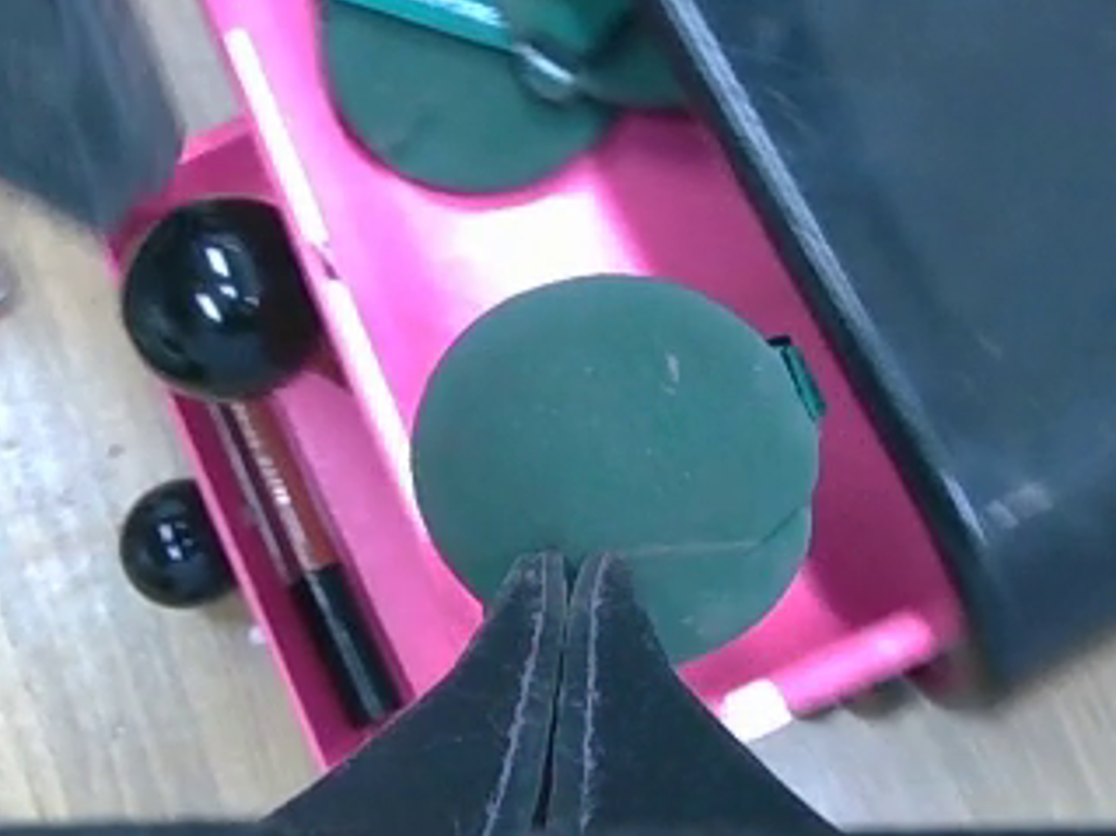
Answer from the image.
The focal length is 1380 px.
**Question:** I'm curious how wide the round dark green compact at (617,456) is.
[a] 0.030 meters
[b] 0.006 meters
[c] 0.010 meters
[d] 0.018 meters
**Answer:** a

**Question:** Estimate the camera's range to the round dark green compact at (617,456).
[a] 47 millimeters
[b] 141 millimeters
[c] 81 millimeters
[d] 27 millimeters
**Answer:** b

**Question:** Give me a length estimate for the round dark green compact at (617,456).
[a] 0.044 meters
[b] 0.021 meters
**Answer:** a

